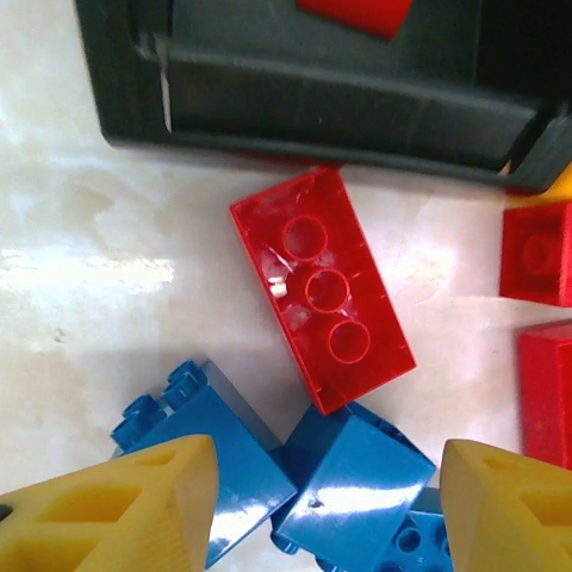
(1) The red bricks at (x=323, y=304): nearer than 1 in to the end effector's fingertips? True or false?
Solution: False.
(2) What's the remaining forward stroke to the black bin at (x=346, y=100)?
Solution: Approx. 5.0 cm.
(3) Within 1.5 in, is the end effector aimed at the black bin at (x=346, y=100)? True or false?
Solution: False.
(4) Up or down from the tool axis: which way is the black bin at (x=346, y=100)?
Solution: Up.
